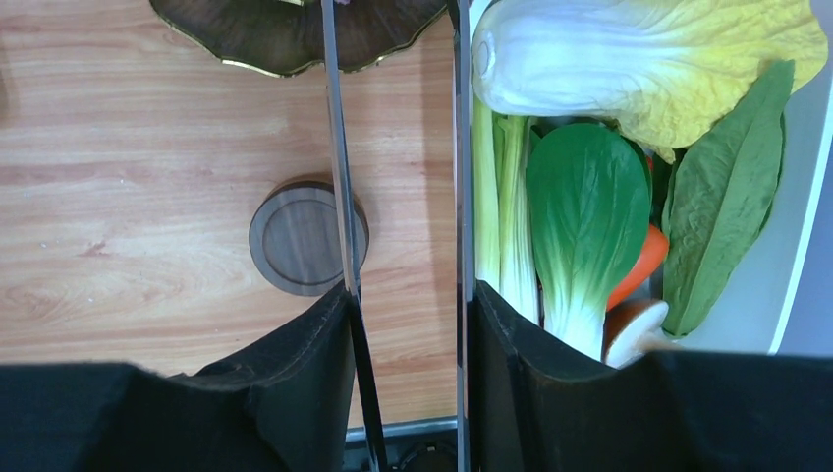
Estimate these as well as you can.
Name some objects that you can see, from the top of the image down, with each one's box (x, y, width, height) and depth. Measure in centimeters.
- brown mushroom: [150, 0, 297, 77]; 28.5 cm
- white plastic bin: [470, 0, 363, 353]; 35.9 cm
- large green leaf: [663, 61, 132, 275]; 31.5 cm
- green celery stalk: [472, 96, 28, 195]; 33.9 cm
- green celery stalk: [498, 116, 41, 208]; 34.9 cm
- large green leaf: [526, 124, 124, 234]; 28.5 cm
- dark round lid: [250, 181, 119, 115]; 32.4 cm
- red tomato: [607, 225, 62, 86]; 35.2 cm
- brown mushroom: [603, 299, 79, 70]; 37.3 cm

